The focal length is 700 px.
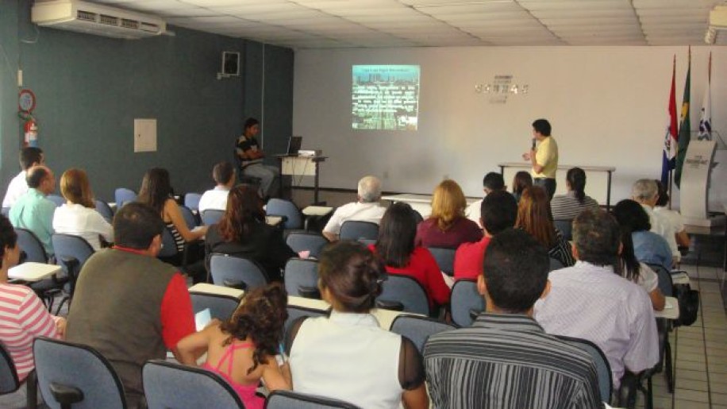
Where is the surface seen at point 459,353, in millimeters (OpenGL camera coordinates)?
(239, -370, -1743)

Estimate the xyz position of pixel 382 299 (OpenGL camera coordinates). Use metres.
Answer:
(0.10, -0.50, -3.66)

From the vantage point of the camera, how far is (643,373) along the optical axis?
3.11 meters

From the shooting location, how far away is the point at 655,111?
36.0 ft

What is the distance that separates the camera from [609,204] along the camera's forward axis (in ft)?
37.0

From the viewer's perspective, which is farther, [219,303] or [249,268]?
[249,268]

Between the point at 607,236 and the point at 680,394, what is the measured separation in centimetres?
197

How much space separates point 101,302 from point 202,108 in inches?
335

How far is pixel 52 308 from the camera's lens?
5.64 meters

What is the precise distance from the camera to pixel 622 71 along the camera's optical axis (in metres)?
11.1

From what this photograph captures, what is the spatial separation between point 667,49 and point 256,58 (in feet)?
21.6

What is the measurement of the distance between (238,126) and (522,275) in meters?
10.3

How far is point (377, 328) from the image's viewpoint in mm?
2051

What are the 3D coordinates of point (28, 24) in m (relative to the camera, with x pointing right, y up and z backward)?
(-3.64, 1.95, -7.62)

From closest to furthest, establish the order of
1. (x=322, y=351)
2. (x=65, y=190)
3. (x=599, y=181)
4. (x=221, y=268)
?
(x=322, y=351) < (x=221, y=268) < (x=65, y=190) < (x=599, y=181)

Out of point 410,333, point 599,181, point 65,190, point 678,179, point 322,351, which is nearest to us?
point 322,351

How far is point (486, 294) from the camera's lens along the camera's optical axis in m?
1.83

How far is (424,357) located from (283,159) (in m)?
9.69

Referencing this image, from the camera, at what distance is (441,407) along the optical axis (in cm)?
183

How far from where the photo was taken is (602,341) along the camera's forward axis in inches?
111

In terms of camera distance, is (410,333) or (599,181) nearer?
(410,333)

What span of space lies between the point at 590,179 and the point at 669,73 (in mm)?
2004

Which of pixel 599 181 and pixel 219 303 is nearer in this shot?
pixel 219 303
